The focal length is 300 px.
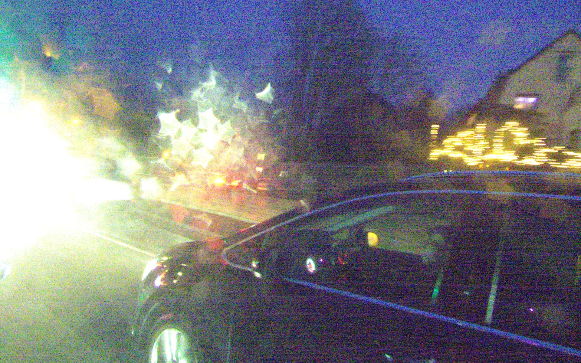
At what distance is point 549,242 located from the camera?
112 cm

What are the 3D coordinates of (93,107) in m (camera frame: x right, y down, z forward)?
(-13.35, -5.32, 20.14)

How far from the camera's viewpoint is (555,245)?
1.18 metres

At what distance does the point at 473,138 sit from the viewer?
13.2m

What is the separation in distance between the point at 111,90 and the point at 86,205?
14953mm

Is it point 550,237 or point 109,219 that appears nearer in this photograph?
point 550,237

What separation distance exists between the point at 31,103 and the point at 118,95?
34.7 ft

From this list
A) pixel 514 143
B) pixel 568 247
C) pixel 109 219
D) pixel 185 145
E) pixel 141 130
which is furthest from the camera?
pixel 185 145

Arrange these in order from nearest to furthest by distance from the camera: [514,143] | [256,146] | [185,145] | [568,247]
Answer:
[568,247] < [514,143] < [185,145] < [256,146]

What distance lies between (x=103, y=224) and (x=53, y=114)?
25.3 meters

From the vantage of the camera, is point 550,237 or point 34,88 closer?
point 550,237

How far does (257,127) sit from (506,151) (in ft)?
80.3

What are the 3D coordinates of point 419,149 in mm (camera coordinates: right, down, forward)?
(6282, -1909, 14731)

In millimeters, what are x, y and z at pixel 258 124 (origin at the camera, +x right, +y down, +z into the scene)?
(-3665, -6881, 32797)

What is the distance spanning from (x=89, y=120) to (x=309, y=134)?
1766 centimetres

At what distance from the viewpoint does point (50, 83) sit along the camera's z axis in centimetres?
2580

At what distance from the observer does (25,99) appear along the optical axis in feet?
79.3

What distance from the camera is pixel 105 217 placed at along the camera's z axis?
903cm

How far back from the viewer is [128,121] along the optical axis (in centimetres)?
2296

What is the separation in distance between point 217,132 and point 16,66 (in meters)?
38.3

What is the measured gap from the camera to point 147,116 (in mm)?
21733

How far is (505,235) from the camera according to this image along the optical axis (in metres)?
1.19
